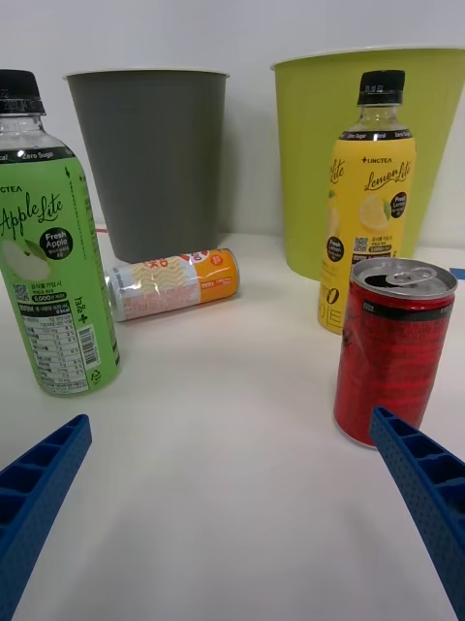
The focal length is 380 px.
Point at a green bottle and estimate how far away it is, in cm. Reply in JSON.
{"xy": [50, 264], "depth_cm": 23.1}
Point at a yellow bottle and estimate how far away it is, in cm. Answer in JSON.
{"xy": [370, 173], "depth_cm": 27.5}
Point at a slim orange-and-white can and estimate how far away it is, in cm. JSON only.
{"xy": [160, 285], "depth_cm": 36.6}
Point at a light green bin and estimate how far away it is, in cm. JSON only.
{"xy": [312, 102], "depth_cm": 36.5}
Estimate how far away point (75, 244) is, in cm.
23.5
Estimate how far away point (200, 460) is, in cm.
22.6
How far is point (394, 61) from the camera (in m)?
0.321
